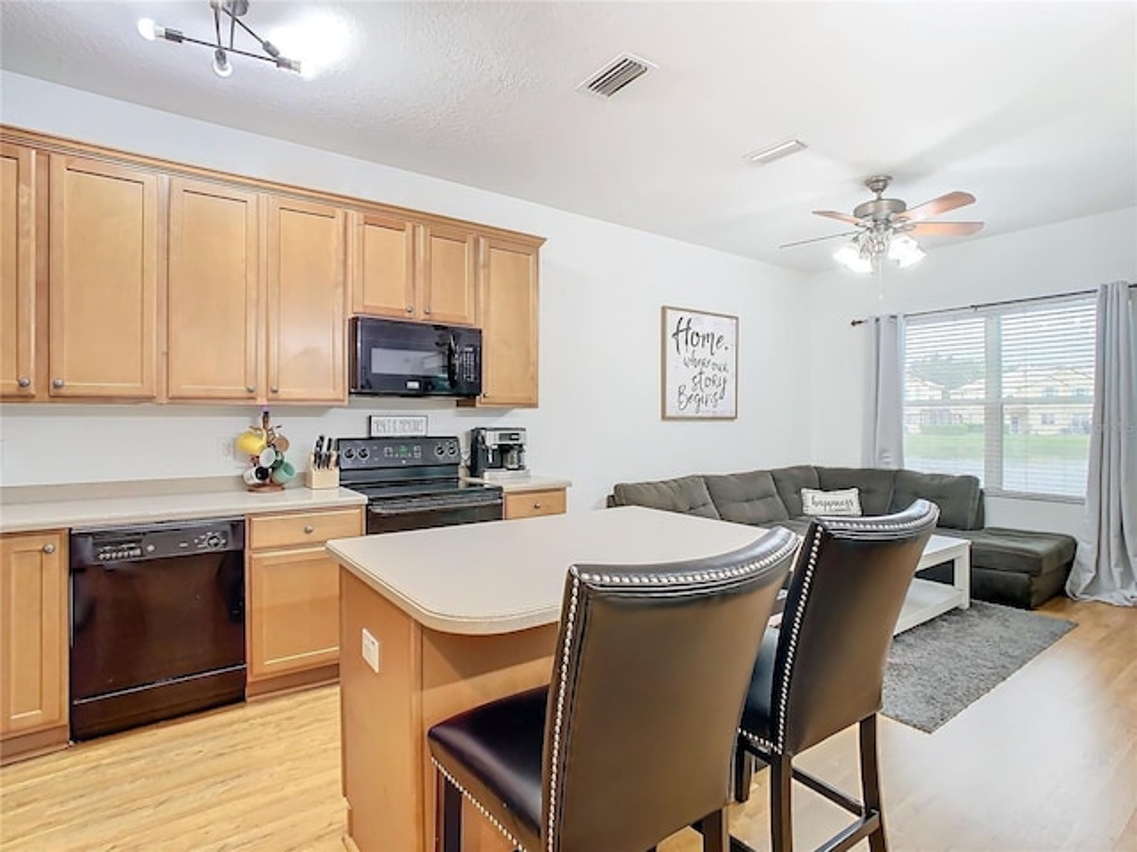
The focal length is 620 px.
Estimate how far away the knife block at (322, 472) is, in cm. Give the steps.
Edge pixels: (305, 472), (340, 472)
Actual span ≈ 17.6 cm
Span in the image = 340 - 305 = 35 px
Distance = focal length · actual span / span in the image = 620 · 17.6 / 35 = 311.8 cm
